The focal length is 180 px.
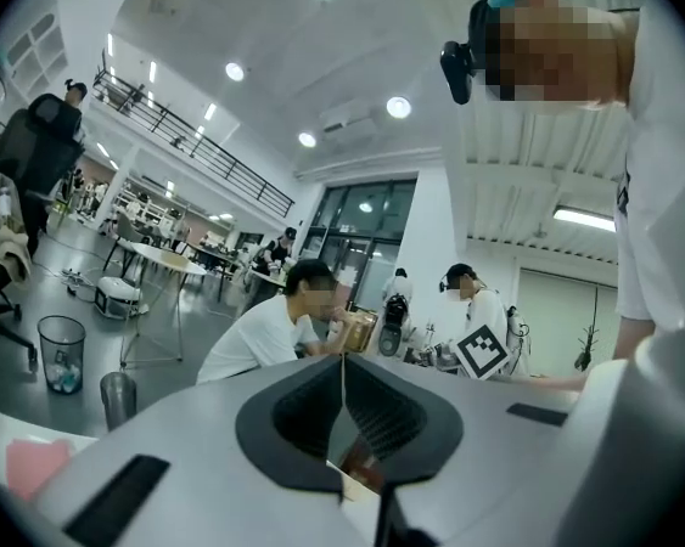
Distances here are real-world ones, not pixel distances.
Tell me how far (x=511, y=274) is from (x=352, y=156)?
516.8 cm

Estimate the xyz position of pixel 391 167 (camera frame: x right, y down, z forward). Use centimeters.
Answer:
(135.7, -295.9, 455.3)

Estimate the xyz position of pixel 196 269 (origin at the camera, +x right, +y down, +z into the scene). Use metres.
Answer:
(-0.901, -0.017, 0.966)

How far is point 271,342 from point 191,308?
2204 millimetres

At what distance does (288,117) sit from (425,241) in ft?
16.79

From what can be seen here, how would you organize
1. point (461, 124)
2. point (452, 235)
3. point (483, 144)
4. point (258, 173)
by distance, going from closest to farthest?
point (461, 124), point (483, 144), point (452, 235), point (258, 173)

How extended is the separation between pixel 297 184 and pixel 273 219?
5.836 ft

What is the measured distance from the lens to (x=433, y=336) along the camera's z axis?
10.249 ft

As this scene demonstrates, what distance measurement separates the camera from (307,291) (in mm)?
798

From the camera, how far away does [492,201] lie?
6.668 ft

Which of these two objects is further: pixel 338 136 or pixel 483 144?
pixel 338 136

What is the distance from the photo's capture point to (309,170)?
593.1cm

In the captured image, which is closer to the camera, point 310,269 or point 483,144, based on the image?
point 310,269

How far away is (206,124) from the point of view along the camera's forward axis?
12.044 ft

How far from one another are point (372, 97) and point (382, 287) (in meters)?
4.51

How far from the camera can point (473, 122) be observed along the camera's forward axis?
1.16 meters

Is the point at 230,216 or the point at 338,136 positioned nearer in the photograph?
the point at 338,136

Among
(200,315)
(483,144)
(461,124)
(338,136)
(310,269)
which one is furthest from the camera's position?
(338,136)

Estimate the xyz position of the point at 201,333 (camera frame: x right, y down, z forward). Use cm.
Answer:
(-141.9, 62.3, 155.9)

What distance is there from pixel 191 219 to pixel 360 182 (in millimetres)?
5360

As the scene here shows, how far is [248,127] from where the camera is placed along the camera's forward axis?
179.70 inches

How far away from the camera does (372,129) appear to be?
3.95 meters

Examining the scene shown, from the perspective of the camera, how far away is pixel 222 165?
4430mm
